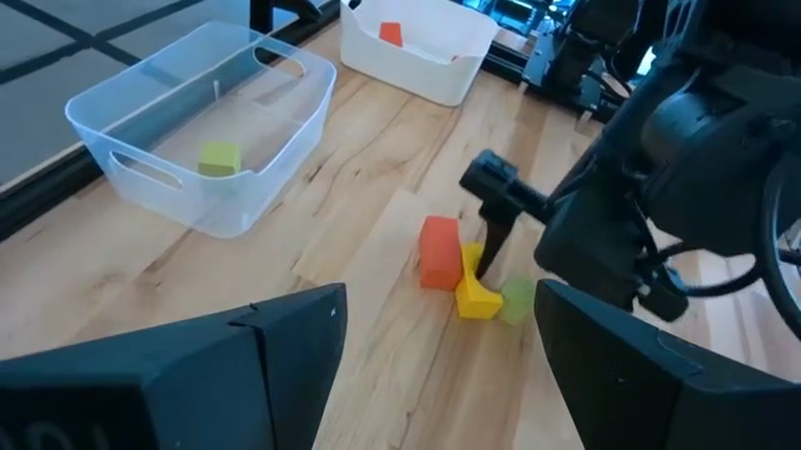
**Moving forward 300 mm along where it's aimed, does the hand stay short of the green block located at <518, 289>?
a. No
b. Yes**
a.

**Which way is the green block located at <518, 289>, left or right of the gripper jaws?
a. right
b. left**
a.

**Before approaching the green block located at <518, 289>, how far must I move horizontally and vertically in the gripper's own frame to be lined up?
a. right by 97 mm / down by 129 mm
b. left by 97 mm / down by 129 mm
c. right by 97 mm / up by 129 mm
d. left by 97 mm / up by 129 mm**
a.

